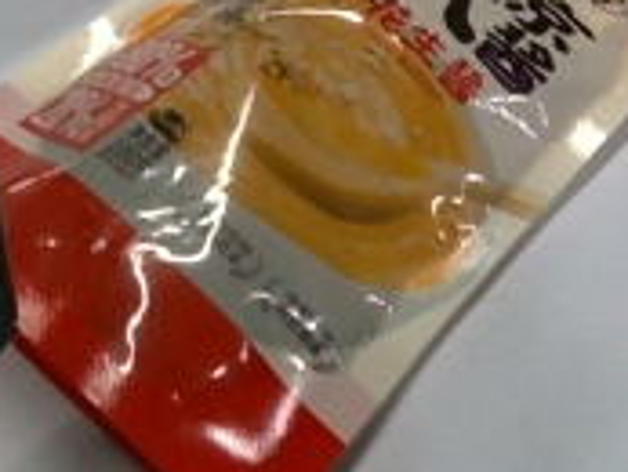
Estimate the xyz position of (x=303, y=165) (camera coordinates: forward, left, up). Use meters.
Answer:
(0.134, 0.002, 0.012)

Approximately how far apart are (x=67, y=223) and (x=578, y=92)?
10.4cm

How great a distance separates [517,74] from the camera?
0.156 metres

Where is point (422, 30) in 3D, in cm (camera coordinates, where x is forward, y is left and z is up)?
(15.3, -2.2, 4.1)

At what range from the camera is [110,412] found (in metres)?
0.115

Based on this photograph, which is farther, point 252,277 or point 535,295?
point 535,295

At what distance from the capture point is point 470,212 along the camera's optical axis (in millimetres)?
145

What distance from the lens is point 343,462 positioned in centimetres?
12.8

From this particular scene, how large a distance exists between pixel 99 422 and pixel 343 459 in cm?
3.8

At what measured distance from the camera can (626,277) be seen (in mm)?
151

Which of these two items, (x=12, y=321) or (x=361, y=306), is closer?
(x=12, y=321)

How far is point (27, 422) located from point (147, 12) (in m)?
0.083

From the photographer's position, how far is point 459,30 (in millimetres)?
156

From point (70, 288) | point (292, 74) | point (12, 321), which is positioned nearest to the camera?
point (12, 321)

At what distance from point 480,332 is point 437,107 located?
0.139 ft

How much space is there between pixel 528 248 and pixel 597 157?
0.029 m

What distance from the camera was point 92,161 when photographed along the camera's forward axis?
130mm

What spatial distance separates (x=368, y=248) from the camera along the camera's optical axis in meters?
0.134

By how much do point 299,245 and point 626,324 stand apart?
64 mm

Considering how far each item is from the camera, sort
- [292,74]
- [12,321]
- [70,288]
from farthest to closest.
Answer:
1. [292,74]
2. [70,288]
3. [12,321]

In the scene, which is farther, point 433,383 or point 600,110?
point 600,110

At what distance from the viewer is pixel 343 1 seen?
15.2cm

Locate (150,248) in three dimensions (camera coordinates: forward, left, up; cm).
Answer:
(12.3, 2.5, -0.2)
